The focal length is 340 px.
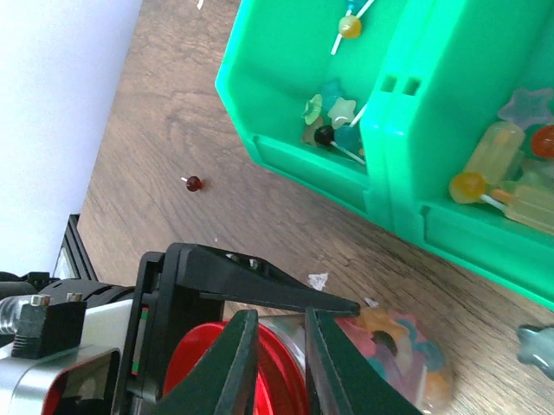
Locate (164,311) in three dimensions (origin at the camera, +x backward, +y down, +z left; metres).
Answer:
(-0.152, 0.047, 0.050)

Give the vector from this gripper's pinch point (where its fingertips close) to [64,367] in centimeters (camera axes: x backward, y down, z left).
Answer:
(-0.7, 1.4, 6.6)

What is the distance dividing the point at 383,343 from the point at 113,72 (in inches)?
24.91

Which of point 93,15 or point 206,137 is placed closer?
point 206,137

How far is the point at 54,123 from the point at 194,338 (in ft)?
1.955

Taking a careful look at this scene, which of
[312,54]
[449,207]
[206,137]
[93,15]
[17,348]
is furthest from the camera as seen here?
[93,15]

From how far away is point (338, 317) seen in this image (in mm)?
144

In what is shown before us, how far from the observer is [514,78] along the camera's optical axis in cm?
15.5

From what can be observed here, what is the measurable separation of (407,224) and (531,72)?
9.2 centimetres

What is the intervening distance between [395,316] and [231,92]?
0.153 m

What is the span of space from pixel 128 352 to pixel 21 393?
0.064 metres

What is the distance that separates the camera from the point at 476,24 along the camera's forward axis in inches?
4.58

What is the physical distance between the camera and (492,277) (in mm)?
132

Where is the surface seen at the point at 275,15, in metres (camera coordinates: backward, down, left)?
(-0.201, -0.115, 0.000)

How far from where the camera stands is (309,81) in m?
0.237

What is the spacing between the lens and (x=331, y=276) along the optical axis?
0.226 metres

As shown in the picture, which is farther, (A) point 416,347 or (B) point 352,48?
(B) point 352,48

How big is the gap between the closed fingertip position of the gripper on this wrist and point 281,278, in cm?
9.0

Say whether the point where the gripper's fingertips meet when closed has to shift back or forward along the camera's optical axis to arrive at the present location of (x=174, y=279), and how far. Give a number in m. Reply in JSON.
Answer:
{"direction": "forward", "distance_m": 0.058}

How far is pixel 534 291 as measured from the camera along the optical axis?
0.122 m

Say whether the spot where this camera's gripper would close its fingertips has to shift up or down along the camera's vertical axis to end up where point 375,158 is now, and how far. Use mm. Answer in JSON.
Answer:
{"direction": "up", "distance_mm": 54}

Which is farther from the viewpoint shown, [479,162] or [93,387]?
[479,162]

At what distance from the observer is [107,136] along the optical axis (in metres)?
0.558

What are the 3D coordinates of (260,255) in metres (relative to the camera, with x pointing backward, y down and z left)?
(-0.275, 0.039, 0.012)

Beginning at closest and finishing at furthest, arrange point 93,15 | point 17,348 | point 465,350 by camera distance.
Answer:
point 17,348, point 465,350, point 93,15

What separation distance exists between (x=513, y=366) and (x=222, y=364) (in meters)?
0.155

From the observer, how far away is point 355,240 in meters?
0.216
